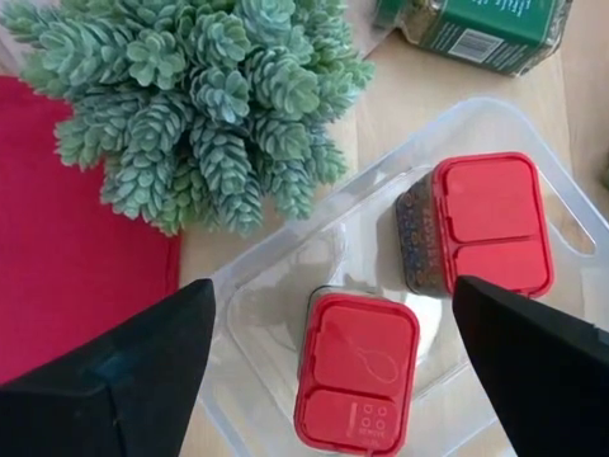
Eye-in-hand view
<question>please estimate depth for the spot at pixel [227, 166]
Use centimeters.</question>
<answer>Roughly 15.2 centimeters from the viewpoint.</answer>
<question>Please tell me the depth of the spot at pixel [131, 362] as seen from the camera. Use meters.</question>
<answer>0.064 meters from the camera.</answer>
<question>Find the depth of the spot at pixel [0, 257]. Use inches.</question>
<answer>The depth is 10.1 inches.</answer>
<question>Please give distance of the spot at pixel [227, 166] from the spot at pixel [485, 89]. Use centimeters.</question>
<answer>My estimate is 21.2 centimeters.</answer>
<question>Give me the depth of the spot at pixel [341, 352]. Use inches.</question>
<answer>7.0 inches from the camera.</answer>
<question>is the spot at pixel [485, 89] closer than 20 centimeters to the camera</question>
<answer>No</answer>
